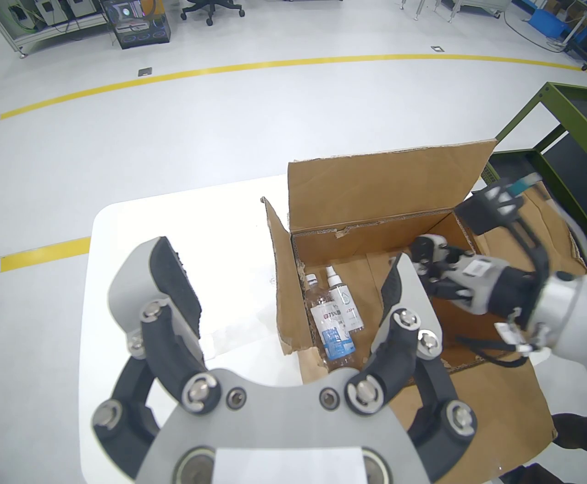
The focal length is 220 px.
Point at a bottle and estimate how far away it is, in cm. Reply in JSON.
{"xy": [339, 289], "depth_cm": 43.7}
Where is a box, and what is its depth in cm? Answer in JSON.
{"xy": [355, 211], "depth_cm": 33.5}
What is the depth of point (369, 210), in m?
0.341
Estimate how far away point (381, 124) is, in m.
1.612
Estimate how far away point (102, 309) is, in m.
0.437
